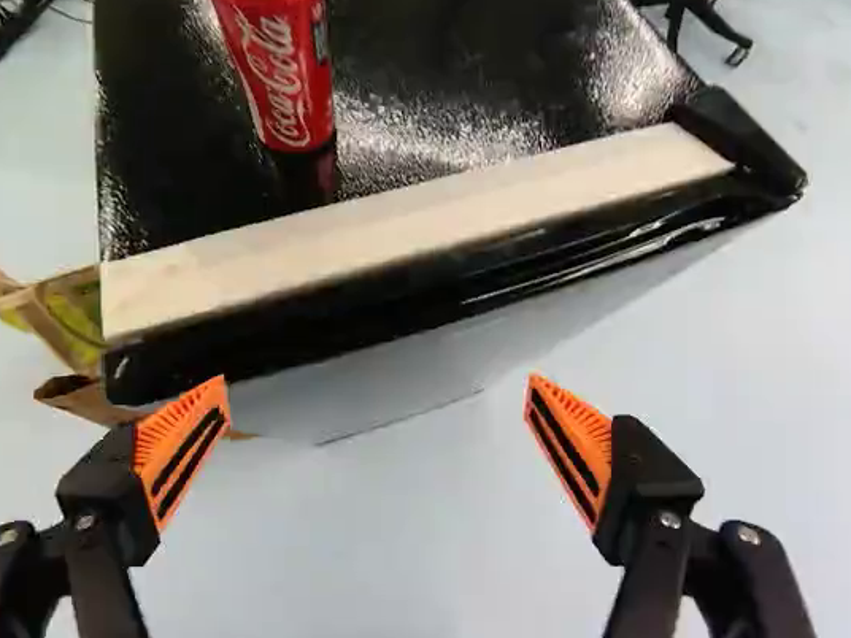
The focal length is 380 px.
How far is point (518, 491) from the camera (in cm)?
90.9
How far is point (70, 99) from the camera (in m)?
1.365
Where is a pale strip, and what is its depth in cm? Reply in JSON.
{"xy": [421, 230], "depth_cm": 24.5}
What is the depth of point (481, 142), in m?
0.277
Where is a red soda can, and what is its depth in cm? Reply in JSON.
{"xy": [277, 48], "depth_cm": 20.2}
